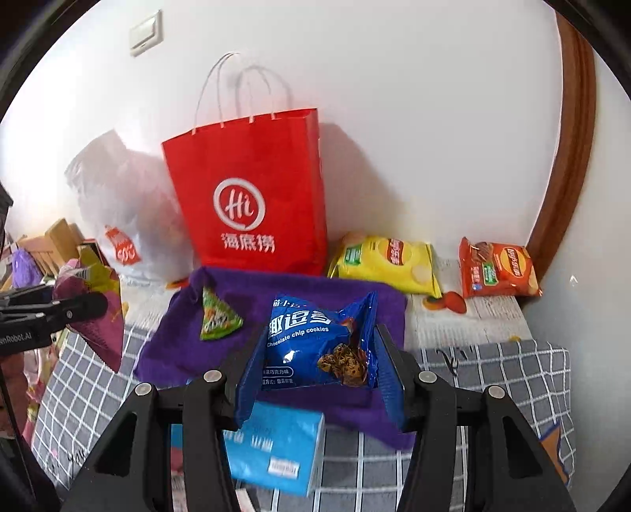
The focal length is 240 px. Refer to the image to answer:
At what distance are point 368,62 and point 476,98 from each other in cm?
17.8

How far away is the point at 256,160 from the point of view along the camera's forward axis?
273mm

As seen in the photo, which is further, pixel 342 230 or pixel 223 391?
pixel 342 230

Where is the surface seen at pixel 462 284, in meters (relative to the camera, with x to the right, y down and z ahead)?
(0.264, 0.031, 0.398)

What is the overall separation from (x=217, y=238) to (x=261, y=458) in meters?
0.32

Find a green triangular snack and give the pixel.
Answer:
(217, 315)

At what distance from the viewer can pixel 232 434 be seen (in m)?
0.17

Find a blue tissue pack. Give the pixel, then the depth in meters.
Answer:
(272, 449), 0.166 meters

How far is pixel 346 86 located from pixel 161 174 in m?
0.37

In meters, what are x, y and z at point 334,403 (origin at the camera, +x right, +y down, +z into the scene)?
(0.015, 0.155, 0.248)

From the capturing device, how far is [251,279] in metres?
0.39

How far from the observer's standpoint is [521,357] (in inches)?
10.08

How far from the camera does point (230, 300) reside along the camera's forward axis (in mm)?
384

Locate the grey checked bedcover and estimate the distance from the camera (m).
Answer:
(493,378), 0.244 m

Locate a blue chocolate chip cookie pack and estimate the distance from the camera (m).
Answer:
[316, 343], 0.098 m

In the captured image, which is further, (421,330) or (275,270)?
(275,270)

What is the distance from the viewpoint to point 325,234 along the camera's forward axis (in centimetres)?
42.2

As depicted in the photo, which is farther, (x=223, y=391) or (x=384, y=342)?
(x=384, y=342)

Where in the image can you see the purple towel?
(191, 355)

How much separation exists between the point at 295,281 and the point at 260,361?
0.947 ft

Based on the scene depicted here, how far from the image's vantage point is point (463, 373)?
259 millimetres

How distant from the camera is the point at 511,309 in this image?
1.117 feet

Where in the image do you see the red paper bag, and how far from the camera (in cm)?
(252, 197), 31.1 cm
